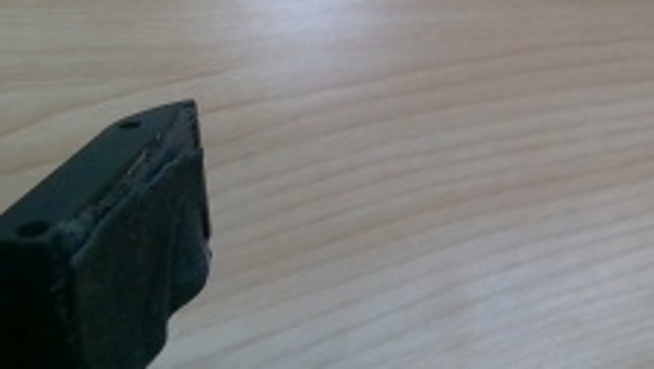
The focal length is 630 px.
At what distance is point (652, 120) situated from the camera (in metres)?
0.184

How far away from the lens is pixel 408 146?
0.167 m

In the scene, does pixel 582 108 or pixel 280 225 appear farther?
pixel 582 108

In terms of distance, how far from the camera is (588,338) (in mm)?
139

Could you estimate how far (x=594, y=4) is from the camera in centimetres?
21.6

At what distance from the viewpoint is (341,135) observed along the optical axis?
6.57 inches

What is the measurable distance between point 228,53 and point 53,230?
12.1cm

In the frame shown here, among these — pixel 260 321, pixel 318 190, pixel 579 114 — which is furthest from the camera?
pixel 579 114

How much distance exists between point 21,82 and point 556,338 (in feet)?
0.469

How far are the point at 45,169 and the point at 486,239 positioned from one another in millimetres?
103

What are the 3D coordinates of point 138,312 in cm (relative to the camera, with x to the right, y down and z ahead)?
(-2.2, 1.5, 8.1)

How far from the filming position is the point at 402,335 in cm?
13.6

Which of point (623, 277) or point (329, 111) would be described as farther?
point (329, 111)

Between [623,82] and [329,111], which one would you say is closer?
[329,111]

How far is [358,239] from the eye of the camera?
5.87 inches

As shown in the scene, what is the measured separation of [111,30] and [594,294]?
14.5 centimetres

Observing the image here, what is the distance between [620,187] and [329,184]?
0.264 ft

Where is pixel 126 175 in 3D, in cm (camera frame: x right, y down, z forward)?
(-2.3, -0.1, 7.8)

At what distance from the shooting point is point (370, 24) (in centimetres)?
19.5

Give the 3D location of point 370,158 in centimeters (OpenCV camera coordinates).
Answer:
(1.2, -0.7, 16.4)

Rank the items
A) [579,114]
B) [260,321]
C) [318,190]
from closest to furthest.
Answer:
[260,321]
[318,190]
[579,114]

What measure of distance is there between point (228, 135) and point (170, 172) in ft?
0.254

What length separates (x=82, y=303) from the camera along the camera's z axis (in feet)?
0.227
